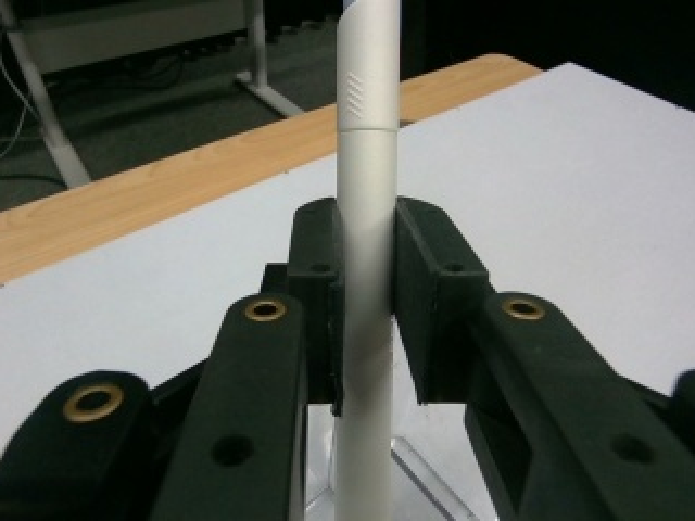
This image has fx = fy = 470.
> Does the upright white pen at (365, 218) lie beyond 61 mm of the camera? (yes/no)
Yes.
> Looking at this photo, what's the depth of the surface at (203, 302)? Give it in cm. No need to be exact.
27 cm or so.
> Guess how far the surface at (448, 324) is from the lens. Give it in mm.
Estimated at 78 mm.
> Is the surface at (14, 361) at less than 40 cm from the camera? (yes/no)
Yes.
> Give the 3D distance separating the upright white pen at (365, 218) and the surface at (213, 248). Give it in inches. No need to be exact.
Roughly 9 in.
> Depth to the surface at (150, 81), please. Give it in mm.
The surface at (150, 81) sits about 1900 mm away.
